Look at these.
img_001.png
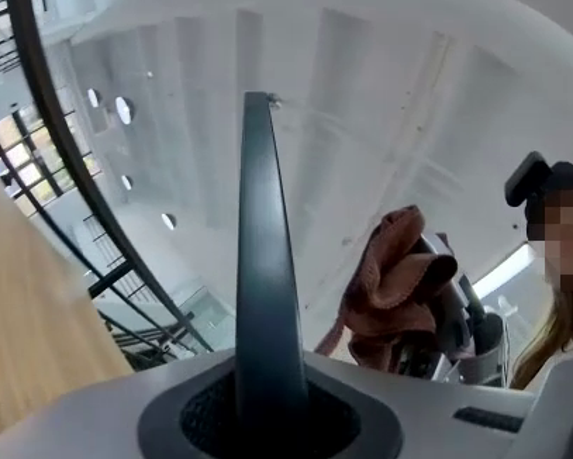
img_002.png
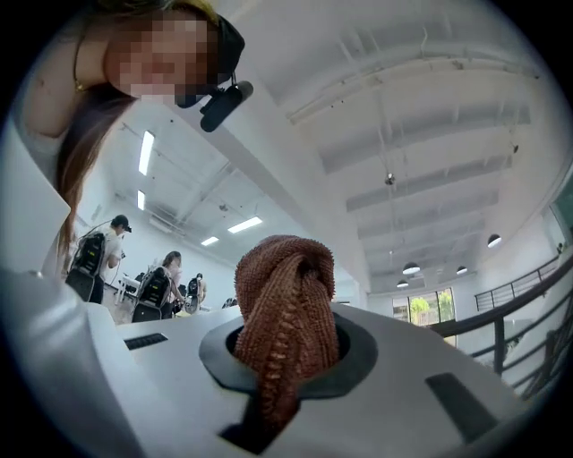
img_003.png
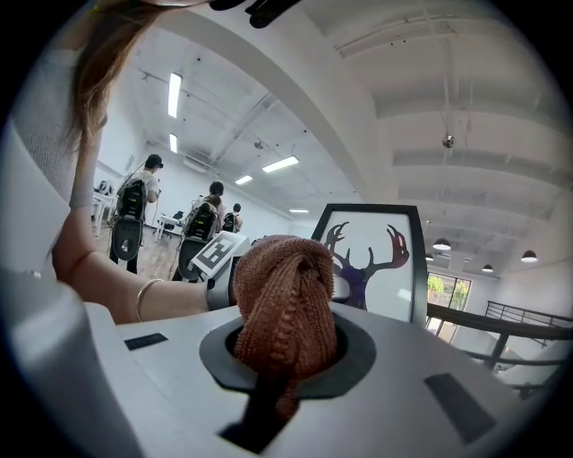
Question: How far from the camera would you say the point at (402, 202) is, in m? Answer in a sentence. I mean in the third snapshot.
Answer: It's about 3.9 meters away.

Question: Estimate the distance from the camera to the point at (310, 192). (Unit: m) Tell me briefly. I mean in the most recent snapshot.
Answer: 6.0 meters from the camera.

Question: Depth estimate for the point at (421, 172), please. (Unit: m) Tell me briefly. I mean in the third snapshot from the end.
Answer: About 2.3 meters.

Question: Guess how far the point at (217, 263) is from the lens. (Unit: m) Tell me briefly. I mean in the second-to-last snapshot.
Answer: Looks like 6.5 meters.

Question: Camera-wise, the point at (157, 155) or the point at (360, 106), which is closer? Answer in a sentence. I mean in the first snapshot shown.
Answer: The closer one is the point at (360, 106).

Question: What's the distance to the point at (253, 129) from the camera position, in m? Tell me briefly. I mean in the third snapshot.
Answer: Roughly 3.2 meters.

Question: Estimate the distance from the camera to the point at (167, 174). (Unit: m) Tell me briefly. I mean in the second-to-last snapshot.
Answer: Looks like 3.0 meters.

